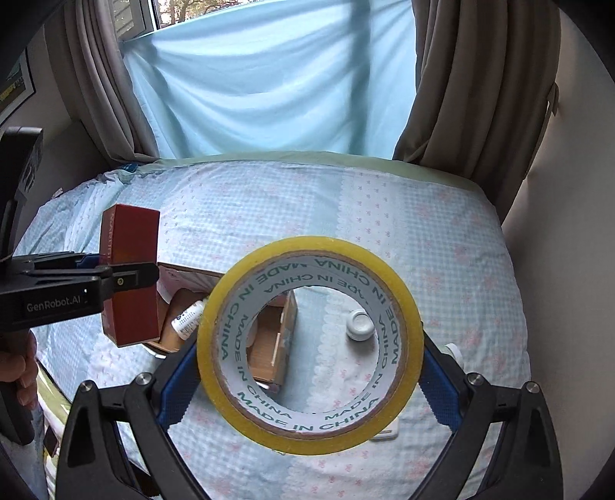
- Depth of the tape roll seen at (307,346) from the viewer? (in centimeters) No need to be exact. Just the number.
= 44
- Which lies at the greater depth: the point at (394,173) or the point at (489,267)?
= point at (394,173)
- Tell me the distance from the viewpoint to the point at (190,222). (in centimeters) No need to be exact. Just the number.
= 63
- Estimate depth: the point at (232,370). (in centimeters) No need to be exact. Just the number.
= 9
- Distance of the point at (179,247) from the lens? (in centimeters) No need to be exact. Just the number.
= 59
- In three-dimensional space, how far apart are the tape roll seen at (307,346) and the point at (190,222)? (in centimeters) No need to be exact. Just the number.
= 49
